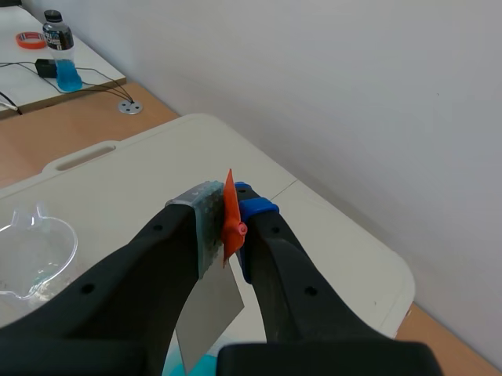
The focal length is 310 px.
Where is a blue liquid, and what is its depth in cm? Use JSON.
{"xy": [68, 80], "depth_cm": 93.4}
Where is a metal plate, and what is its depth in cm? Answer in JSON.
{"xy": [126, 107], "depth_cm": 96.2}
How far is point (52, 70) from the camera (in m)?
0.947
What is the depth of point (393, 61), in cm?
50.8
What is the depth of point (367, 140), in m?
0.606
